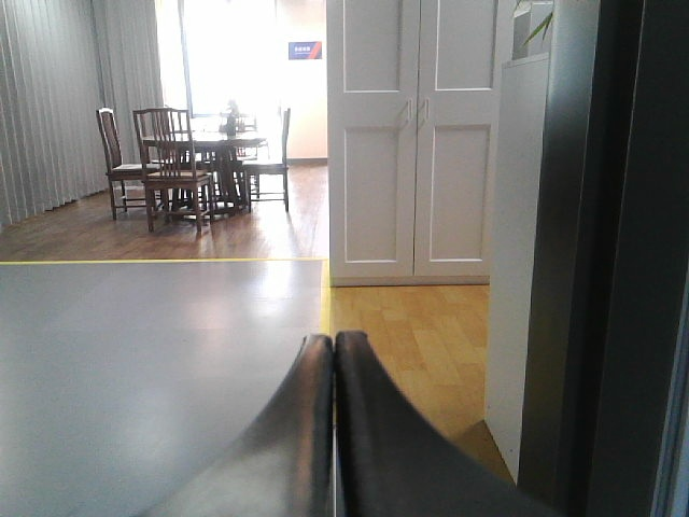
Say the depth of the spot at 337,226. (Unit: m) Digits only.
Answer:
2.50
Which is farther away in this picture, the spot at 68,416 or the spot at 437,119?
Answer:
spot at 437,119
What distance separates the spot at 491,322 from the spot at 337,226, in m? Digits only.
Answer:
1.12
Which has more distance from the camera: the spot at 665,144 or the spot at 491,322?
Answer:
spot at 491,322
Judging from the image, how far is the spot at 504,430 from the spot at 155,449, in m? Digits only.
Answer:
0.97
Check whether the distance from the camera to the spot at 155,449 exceeds 1 metre.
Answer:
yes
Please report the distance between the lens and the spot at 504,430. (Unit: m) Digits only.
Answer:
1.39
